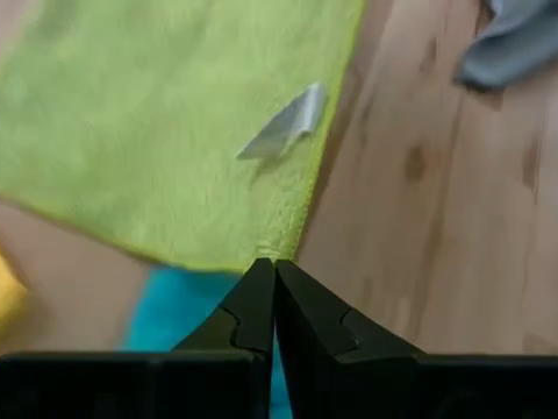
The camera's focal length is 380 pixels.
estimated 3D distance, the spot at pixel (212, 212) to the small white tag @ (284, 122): 85 millimetres
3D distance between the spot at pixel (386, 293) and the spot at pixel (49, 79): 273 millimetres
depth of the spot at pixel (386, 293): 271 millimetres
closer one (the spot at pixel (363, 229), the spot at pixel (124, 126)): The spot at pixel (124, 126)
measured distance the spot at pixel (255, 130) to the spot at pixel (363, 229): 106 millimetres
